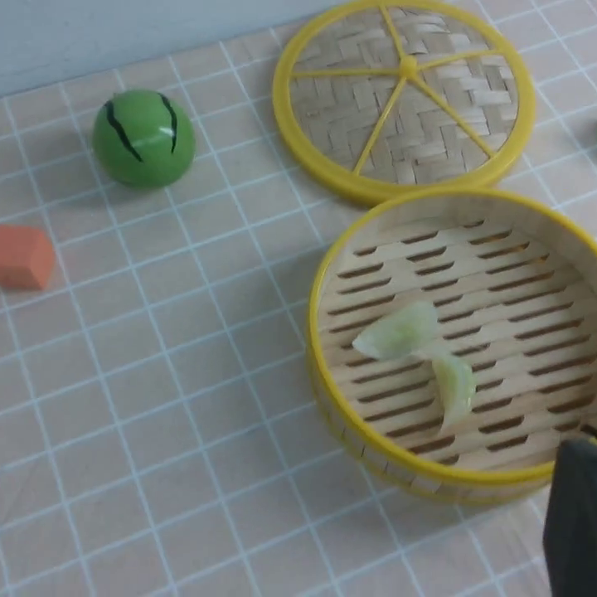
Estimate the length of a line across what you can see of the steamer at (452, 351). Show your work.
True size ~ 22.5 cm
Endpoints: (339, 438), (596, 242)
Size in pixels = sqrt((596 - 339)**2 + (438 - 242)**2) = 323 px
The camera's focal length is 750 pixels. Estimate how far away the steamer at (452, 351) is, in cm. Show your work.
Distance from the camera = focal length * true size / size in pixels = 750 * 22.5 / 323 = 52.2 cm
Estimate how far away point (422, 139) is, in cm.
63.3
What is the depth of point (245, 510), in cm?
50.7
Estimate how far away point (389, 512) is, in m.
0.511
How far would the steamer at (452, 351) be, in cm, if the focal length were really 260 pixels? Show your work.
Distance from the camera = focal length * true size / size in pixels = 260 * 22.5 / 323 = 18.1 cm
